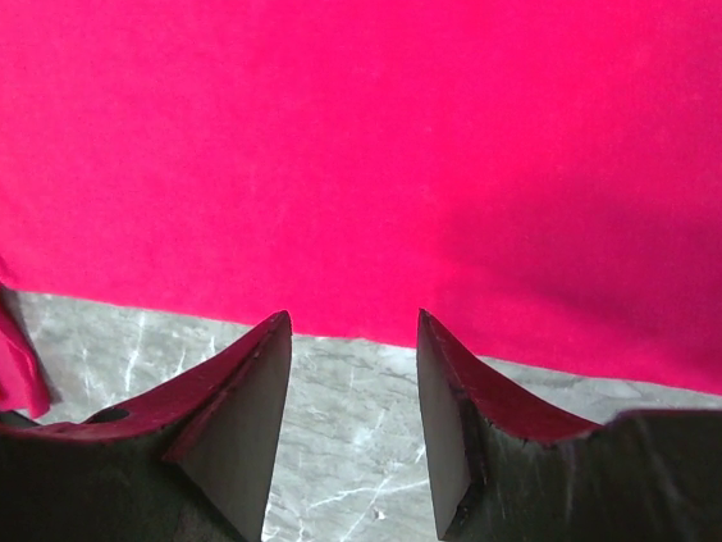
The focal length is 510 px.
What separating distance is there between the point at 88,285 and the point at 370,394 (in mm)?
173

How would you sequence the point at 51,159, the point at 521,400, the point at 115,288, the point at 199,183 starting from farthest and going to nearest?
1. the point at 115,288
2. the point at 51,159
3. the point at 199,183
4. the point at 521,400

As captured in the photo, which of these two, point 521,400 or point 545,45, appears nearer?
point 521,400

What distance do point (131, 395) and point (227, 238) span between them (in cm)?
15.6

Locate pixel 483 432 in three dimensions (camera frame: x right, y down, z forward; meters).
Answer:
(0.016, 0.021, 0.065)

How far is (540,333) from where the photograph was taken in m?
0.17

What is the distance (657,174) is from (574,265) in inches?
1.42

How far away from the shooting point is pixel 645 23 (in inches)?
4.91

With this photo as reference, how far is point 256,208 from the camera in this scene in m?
0.21

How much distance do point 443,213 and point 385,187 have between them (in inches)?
0.88

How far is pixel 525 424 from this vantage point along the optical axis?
0.07 m

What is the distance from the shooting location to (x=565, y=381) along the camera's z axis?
0.18m

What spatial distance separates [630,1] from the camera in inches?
4.89

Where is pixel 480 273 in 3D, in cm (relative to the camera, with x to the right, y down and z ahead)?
(4.2, 0.1, 17.4)

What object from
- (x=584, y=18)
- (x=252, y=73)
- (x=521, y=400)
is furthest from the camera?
(x=252, y=73)

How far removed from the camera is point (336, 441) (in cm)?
24.7

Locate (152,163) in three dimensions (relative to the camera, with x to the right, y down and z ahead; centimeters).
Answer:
(-9.2, -4.8, 22.3)

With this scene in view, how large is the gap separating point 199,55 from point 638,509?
0.20m

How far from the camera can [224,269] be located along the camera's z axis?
0.23 meters

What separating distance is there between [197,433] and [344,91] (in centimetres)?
12.9

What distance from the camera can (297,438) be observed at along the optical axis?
0.850 feet

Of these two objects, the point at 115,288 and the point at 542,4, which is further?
the point at 115,288

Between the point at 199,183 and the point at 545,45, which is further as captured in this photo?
the point at 199,183
